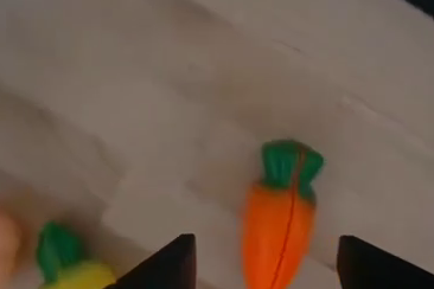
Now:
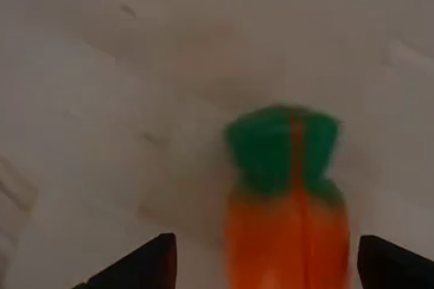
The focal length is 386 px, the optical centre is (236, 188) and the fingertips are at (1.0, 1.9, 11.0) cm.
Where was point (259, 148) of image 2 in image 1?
[276, 164]
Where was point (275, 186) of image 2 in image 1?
[280, 185]
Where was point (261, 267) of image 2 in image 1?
[262, 230]
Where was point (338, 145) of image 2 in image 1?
[321, 170]
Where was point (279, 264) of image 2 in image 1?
[272, 230]
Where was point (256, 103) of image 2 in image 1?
[267, 130]
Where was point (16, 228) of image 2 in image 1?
[112, 187]
